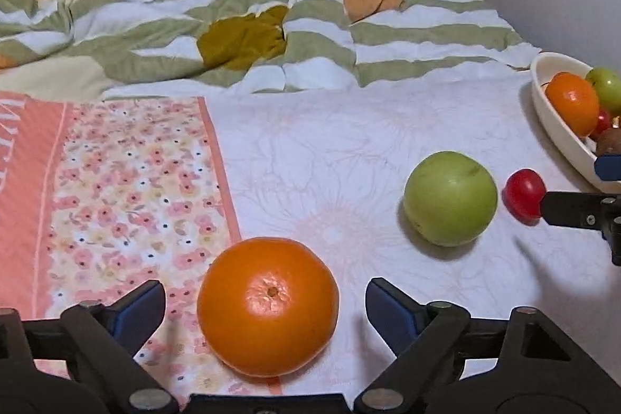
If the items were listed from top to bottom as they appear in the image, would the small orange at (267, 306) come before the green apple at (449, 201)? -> no
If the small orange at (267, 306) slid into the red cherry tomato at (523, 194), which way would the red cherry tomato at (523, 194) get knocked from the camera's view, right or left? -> right
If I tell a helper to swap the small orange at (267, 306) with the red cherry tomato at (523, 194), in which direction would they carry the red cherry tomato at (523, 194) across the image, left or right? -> left
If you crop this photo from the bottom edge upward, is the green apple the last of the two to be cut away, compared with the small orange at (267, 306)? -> yes
